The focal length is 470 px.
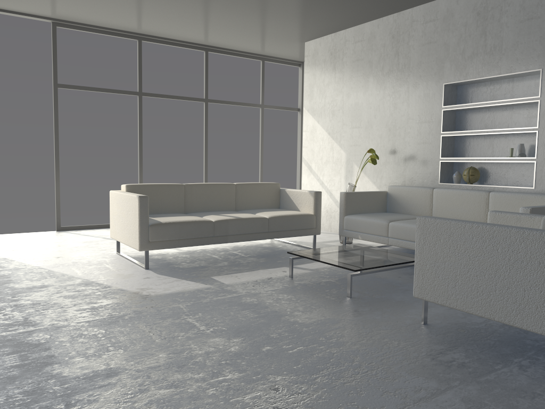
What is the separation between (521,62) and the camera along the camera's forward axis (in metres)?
4.01

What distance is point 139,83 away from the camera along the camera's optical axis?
6.16 m

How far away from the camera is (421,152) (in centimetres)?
488

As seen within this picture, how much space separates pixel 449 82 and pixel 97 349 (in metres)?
3.95

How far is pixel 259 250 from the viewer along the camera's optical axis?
4.71 m

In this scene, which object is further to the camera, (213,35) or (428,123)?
(213,35)

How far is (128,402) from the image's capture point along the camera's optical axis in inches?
66.3

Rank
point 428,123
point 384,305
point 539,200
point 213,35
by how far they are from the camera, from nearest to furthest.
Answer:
point 384,305 → point 539,200 → point 428,123 → point 213,35

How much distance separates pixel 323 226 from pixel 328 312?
3.47m

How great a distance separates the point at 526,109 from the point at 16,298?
4296 mm

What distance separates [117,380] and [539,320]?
5.75 feet

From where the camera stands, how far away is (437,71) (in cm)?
469

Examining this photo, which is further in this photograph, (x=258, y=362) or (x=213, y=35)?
(x=213, y=35)

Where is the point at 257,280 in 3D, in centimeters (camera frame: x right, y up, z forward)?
(-11, -56, 348)

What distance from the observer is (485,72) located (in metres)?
4.28

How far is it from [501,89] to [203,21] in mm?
3309

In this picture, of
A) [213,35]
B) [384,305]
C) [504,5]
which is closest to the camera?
[384,305]

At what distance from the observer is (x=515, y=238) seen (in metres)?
2.06

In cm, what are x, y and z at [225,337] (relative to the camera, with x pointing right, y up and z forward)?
(-23, -66, 232)

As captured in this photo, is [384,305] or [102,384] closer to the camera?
[102,384]

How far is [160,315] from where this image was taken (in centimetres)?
265

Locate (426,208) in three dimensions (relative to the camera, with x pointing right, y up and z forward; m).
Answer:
(1.49, -0.04, 4.57)

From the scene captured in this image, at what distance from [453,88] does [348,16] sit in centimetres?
143
